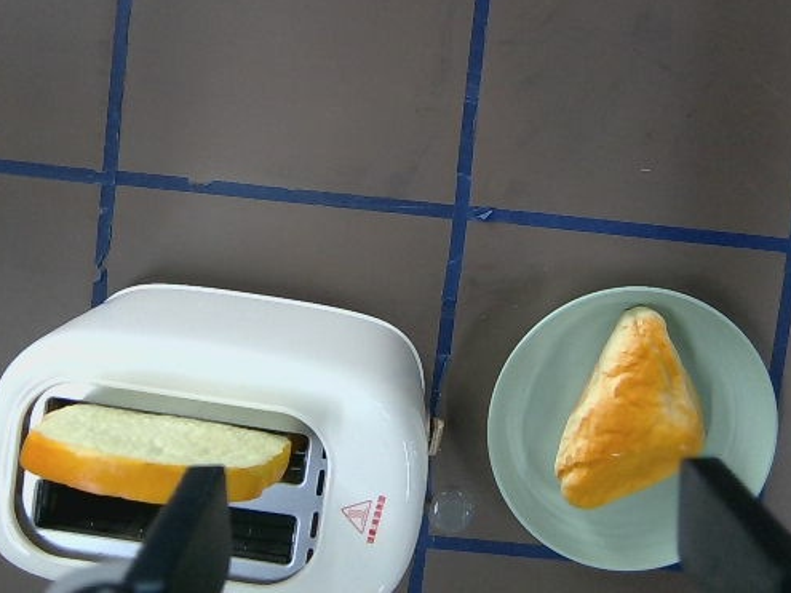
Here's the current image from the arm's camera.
jaw tips to the toaster @ (320, 376) forward along the gripper's pointing direction: 0.210 meters
the toaster @ (320, 376) side relative to gripper (left/right): left
